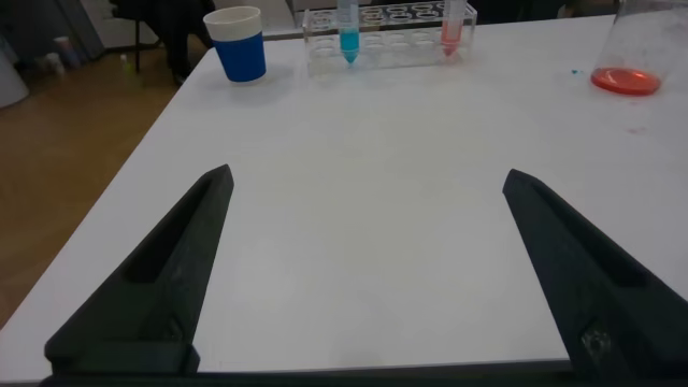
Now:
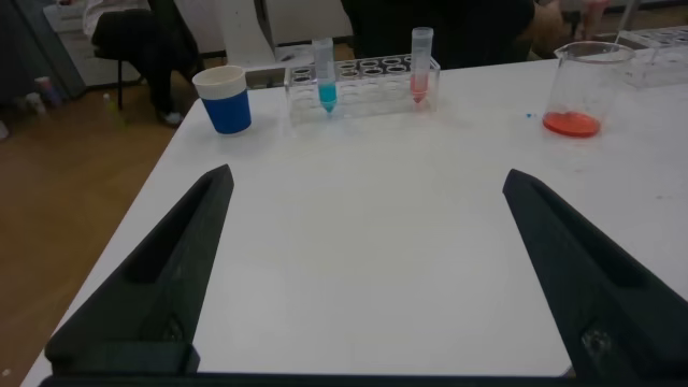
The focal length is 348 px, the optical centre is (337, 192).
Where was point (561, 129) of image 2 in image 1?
[613, 86]
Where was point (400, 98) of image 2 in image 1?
[429, 48]
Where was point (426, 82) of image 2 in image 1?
[459, 31]
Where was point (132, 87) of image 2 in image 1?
[150, 50]
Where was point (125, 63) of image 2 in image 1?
[142, 24]
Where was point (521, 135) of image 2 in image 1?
[566, 92]
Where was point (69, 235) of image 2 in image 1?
[85, 194]
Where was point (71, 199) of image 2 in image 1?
[88, 159]
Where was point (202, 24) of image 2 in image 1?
out of view
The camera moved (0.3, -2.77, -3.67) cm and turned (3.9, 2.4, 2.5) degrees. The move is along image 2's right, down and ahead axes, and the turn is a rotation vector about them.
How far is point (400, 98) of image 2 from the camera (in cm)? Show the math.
In image 1: (429, 48)
Lens distortion: small
Corrected for the turn = (429, 48) rotated by (-3.9, -2.4, -2.5) degrees = (406, 73)
Shift in y = 73 - 98 = -25 px
Pixels from centre = 73 - 192 = -119 px
Depth = (focal length · move down - pixels from centre · move ahead) / shift = (348 · (-2.77) - (-119) · (-3.67)) / (-25) = (-963.96 - 436.73) / (-25) = -1400.69 / (-25) = 56.0 cm
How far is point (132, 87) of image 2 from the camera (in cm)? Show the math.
In image 1: (150, 50)
Lens distortion: small
Corrected for the turn = (150, 50) rotated by (-3.9, -2.4, -2.5) degrees = (130, 82)
Shift in y = 82 - 87 = -5 px, too small to triangulate
Depth by eye ≈ 277.6 cm
